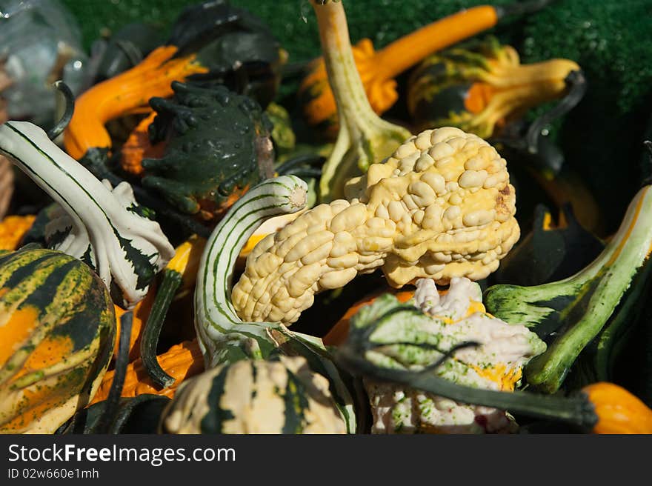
Estimate the camera's range to the green gourd stem at [478, 396]. [m] Answer in JSON.
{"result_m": 0.461}
Distance of the pale cream gourd at [390, 227] from the lens? [m] Answer in JSON.
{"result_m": 0.562}
Determine whether pixel [158, 70] is positioned at a distance of less than 0.5 metres from the camera. Answer in JSON.
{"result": false}
Need depth of pixel [213, 36] from the camera. [m] Answer in JSON.
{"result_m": 0.706}
Roughly how far is pixel [213, 36] from the pale cream gourd at [390, 227] in the actual scene? [m] Answer in JSON.
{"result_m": 0.229}
